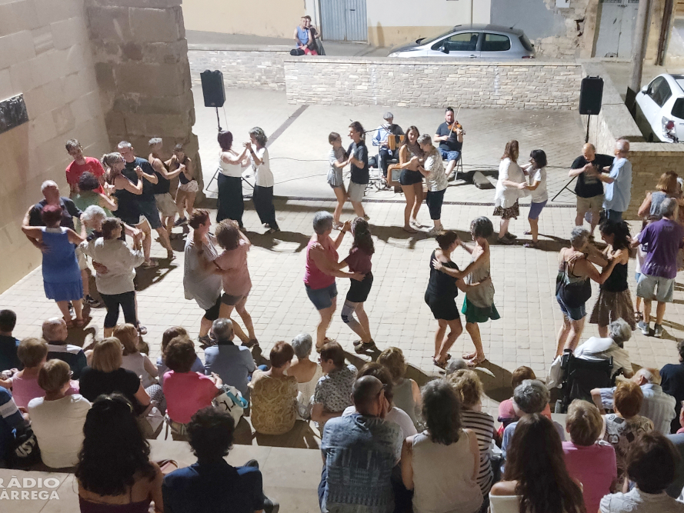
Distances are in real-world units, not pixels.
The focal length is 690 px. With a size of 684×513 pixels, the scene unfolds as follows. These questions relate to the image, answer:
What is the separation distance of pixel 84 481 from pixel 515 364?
4460mm

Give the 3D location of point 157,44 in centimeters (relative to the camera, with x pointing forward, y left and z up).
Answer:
(1020, 275, 317)

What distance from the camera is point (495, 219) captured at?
10260 millimetres

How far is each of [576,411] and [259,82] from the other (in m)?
16.0

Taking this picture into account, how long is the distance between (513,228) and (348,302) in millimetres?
3966

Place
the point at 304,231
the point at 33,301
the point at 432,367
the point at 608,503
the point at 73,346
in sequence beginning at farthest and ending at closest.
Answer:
the point at 304,231, the point at 33,301, the point at 432,367, the point at 73,346, the point at 608,503

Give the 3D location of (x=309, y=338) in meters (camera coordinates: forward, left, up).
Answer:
(5.36, 0.25, -0.64)

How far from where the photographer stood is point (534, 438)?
3.23m

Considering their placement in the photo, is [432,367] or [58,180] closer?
[432,367]

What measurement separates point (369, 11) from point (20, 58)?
16261 millimetres

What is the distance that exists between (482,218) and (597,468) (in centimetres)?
286

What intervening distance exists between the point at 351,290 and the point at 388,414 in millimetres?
2564

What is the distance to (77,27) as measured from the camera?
986 cm

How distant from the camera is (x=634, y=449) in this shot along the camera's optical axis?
3.36 meters

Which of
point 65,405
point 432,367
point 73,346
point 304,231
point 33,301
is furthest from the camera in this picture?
point 304,231

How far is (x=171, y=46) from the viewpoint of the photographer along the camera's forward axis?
33.3ft

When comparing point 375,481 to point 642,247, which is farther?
point 642,247

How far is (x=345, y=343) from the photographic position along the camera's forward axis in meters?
7.19

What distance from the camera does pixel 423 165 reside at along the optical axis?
919cm

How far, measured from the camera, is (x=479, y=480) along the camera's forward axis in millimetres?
3871

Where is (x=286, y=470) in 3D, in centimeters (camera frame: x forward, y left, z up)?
(474, 38, -148)

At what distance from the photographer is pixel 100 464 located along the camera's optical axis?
338 cm

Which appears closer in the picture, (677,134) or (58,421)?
(58,421)
